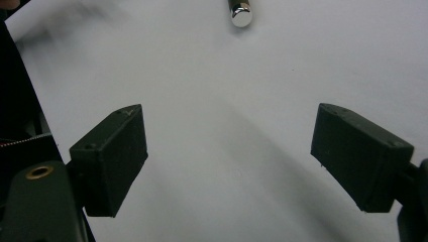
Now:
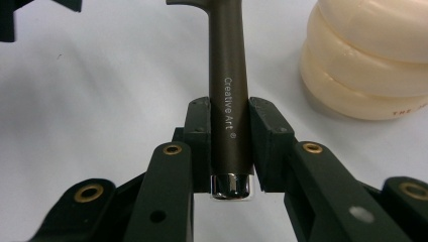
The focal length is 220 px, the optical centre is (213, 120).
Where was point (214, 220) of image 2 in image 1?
[189, 40]
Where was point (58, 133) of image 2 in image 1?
[84, 35]
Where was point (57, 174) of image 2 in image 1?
[84, 53]
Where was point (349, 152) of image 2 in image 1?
out of view
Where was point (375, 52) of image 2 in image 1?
out of view
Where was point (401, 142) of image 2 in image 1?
out of view
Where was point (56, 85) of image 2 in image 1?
[81, 13]
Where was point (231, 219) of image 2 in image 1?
[201, 36]
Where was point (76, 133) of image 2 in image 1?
[96, 31]
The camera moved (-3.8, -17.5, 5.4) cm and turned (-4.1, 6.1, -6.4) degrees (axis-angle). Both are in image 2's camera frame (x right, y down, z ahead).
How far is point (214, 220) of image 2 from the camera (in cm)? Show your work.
In image 1: (189, 40)
Lens distortion: small
With the camera's turn undone = (189, 40) rotated by (4.1, -6.1, 6.4) degrees = (174, 17)
Parallax in y = 17 - 220 = -203 px
Pixels from centre = 17 - 120 = -103 px
Depth = (focal length * move down - pixels from centre * move ahead) / parallax = (220 * (-17.5) - (-103) * 5.4) / (-203) = (-3850 - (-556.2)) / (-203) = -3293.8 / (-203) = 16.2 cm
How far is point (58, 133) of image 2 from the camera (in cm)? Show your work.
In image 1: (84, 35)
Lens distortion: small
With the camera's turn undone = (84, 35) rotated by (4.1, -6.1, 6.4) degrees = (58, -8)
Parallax in y = -8 - 133 = -141 px
Pixels from centre = -8 - 120 = -128 px
Depth = (focal length * move down - pixels from centre * move ahead) / parallax = (220 * (-17.5) - (-128) * 5.4) / (-141) = (-3850 - (-691.2)) / (-141) = -3158.8 / (-141) = 22.4 cm
